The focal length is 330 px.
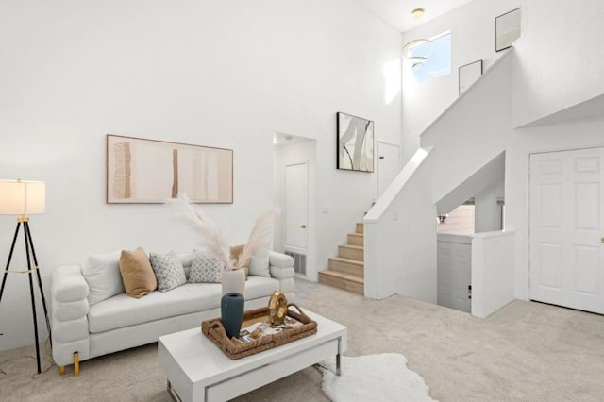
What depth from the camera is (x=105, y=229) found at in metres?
3.42

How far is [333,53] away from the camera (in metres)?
5.58

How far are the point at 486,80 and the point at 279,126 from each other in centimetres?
285

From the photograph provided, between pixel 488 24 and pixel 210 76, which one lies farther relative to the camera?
pixel 488 24

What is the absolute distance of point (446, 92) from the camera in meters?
6.21

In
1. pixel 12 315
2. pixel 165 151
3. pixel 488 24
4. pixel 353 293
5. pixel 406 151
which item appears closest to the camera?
pixel 12 315

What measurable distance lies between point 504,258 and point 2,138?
5.39 meters

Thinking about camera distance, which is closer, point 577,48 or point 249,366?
point 249,366

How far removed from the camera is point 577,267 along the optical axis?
393 centimetres

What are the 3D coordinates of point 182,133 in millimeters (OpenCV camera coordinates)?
(-1404, -794, 3936)

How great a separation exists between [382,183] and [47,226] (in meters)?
5.22

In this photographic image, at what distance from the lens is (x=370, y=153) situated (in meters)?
6.12

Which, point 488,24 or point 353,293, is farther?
point 488,24

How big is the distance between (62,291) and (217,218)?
1995 mm

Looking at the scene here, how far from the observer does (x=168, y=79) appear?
3.82 meters

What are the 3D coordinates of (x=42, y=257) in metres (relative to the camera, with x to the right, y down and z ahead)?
(-2.39, 0.52, 3.09)

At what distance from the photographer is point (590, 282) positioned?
383 centimetres

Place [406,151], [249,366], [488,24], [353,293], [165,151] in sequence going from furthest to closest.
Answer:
[406,151] > [488,24] > [353,293] > [165,151] > [249,366]

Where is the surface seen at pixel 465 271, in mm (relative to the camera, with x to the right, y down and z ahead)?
(2538, 1090, 5188)

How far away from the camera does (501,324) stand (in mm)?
3477

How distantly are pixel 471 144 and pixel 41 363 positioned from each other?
5214 mm

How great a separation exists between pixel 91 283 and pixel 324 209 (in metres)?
3.42

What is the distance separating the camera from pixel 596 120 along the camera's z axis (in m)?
3.75
